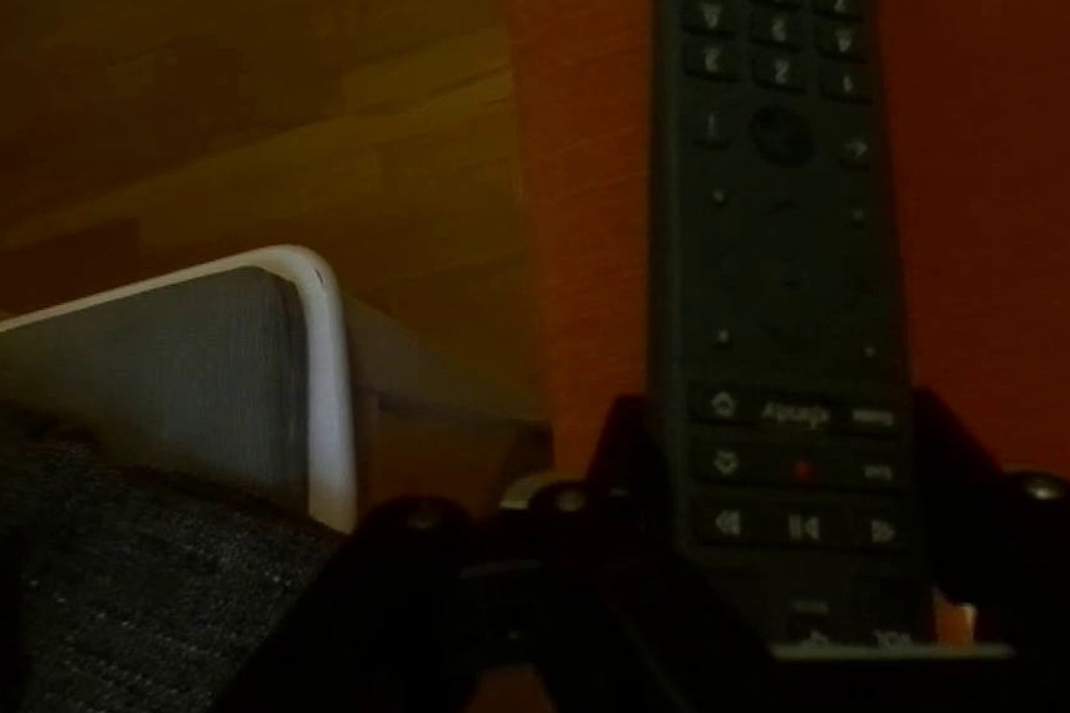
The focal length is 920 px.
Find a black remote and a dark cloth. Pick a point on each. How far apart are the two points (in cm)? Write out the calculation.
Black remote: at (780, 382), depth: about 14.9 cm
Dark cloth: at (43, 593), depth: about 38.6 cm
Gap in the image plane: about 28.2 cm
Depth gap = 38.6 - 14.9 = 23.7 cm
Total distance = sqrt(gap in the image plane^2 + depth gap^2) = sqrt(28.2^2 + 23.7^2) = 36.8 cm
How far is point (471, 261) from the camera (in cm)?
103.7
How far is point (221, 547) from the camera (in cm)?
40.1
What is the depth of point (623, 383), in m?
0.200
